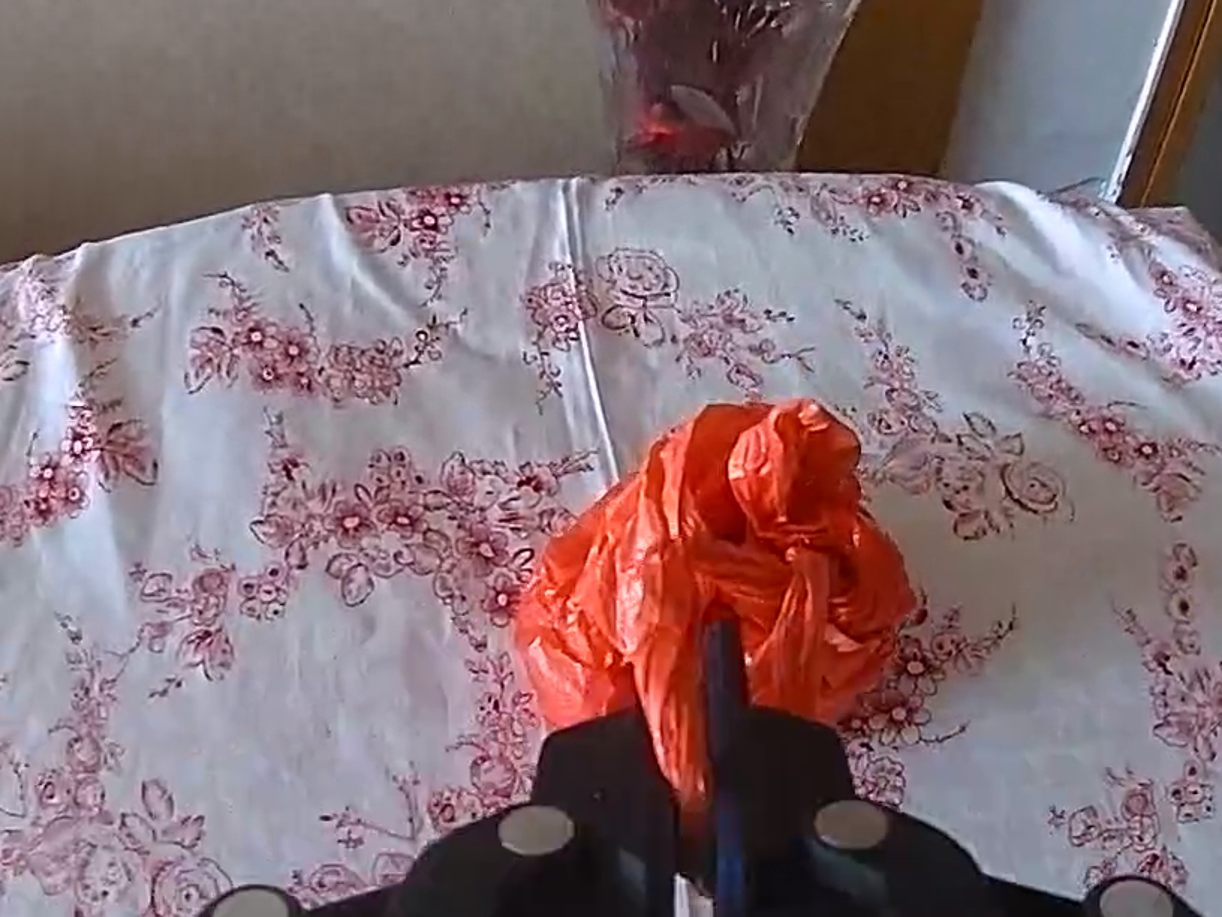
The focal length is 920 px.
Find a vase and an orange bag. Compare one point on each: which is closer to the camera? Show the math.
Vase: pixel (715, 63), depth ≈ 36.6 cm
Orange bag: pixel (739, 561), depth ≈ 13.8 cm
Comparison: 13.8 < 36.6
Answer: orange bag
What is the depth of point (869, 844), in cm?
7.8
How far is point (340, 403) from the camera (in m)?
0.207
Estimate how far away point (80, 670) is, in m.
0.157
